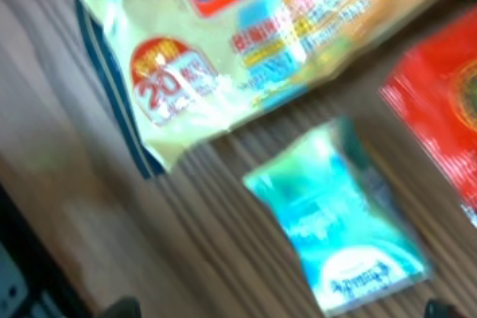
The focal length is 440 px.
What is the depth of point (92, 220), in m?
0.284
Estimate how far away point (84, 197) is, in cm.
28.4
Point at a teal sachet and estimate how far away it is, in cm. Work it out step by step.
Pixel: (346, 240)
Opposite edges: (292, 143), (384, 295)
Span in the image = sqrt((384 - 292)^2 + (295 - 143)^2) = 178 px
True span: about 7.4 cm
Depth = focal length * true span / span in the image = 440 * 7.4 / 178 = 18.3 cm
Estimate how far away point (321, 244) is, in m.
0.181
